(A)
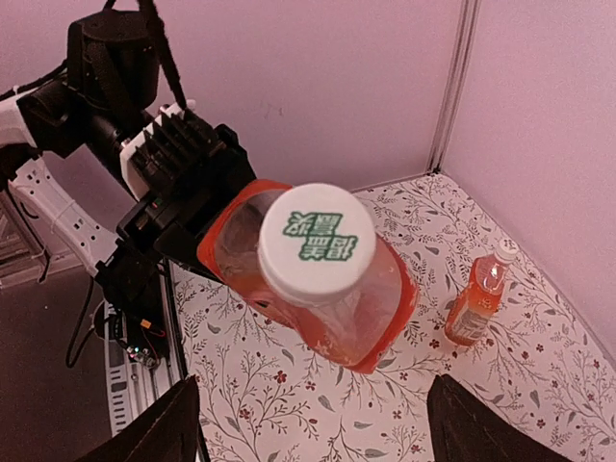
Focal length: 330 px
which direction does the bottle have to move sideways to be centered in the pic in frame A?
left
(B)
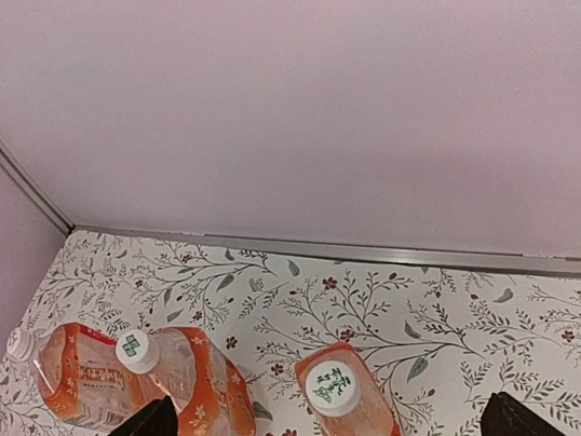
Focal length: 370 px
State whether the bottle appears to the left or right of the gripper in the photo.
left
